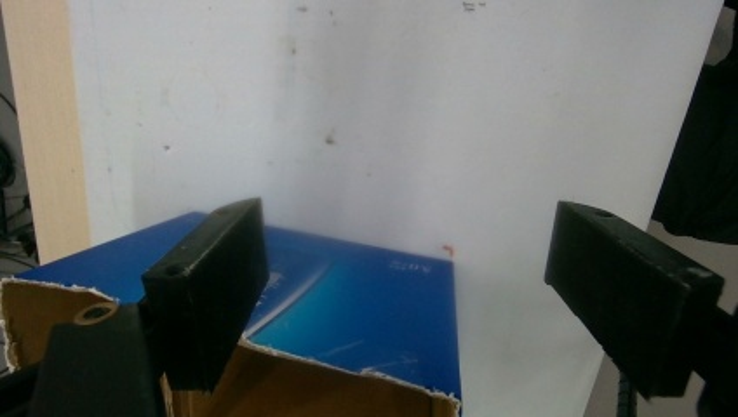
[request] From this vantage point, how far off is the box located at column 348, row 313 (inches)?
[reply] It's about 8.7 in away.
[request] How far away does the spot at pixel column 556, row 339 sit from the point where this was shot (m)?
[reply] Roughly 0.325 m from the viewpoint.
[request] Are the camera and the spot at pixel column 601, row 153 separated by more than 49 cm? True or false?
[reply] False.
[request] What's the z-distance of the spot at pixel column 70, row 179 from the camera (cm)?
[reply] 38.8 cm or so.
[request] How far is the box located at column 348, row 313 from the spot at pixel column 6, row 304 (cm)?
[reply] Close to 19.0 cm.
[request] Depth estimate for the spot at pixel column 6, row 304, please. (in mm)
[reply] Looks like 209 mm.
